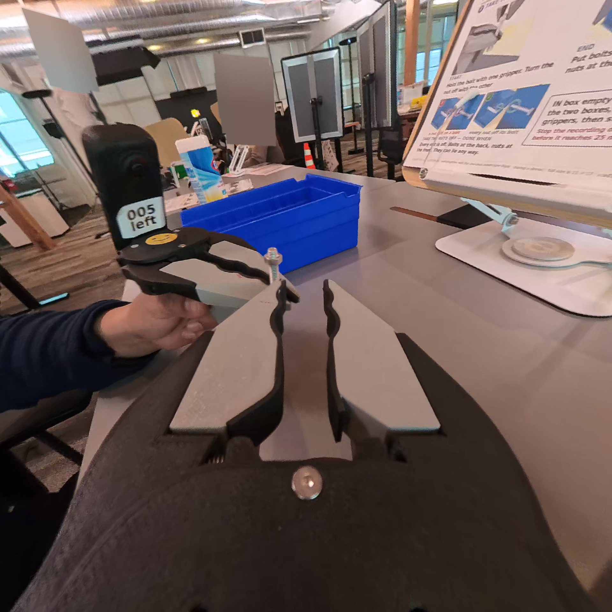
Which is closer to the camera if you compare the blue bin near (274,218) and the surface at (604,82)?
the surface at (604,82)

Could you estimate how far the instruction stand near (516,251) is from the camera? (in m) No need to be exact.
about 0.34 metres

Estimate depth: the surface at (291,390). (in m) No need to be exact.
about 0.25 metres

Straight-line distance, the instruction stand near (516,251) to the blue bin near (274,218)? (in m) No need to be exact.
about 0.33 metres

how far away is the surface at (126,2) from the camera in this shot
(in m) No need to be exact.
about 3.80 metres

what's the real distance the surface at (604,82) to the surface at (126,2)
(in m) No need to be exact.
about 6.32 metres

